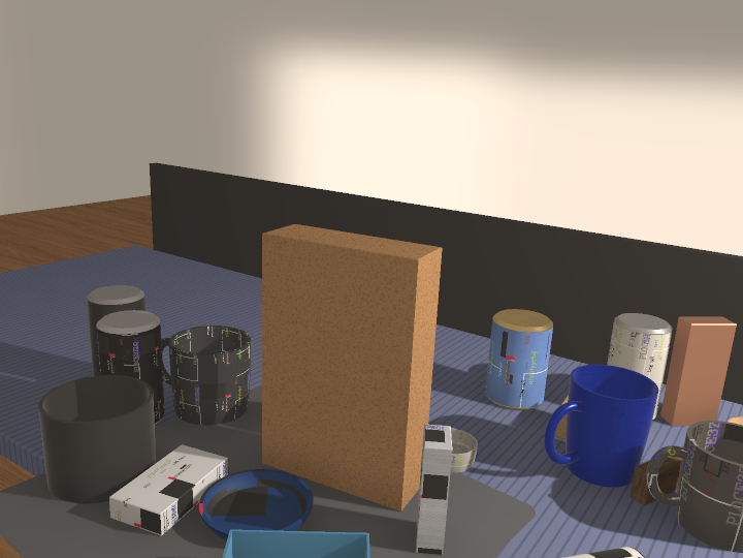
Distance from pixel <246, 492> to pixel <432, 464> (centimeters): 20.1
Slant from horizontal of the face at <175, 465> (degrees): 0
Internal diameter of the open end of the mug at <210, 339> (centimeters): 8.6
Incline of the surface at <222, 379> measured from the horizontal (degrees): 89
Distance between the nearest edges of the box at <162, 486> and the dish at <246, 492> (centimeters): 0.6
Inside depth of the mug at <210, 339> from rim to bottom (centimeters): 8.0
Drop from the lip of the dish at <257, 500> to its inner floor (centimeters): 1.3
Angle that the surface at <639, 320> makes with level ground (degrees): 0
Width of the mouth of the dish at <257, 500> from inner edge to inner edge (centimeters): 9.5
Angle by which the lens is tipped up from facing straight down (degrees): 74
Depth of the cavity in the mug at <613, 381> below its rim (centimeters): 9.4
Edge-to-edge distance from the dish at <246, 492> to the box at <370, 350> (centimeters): 2.0
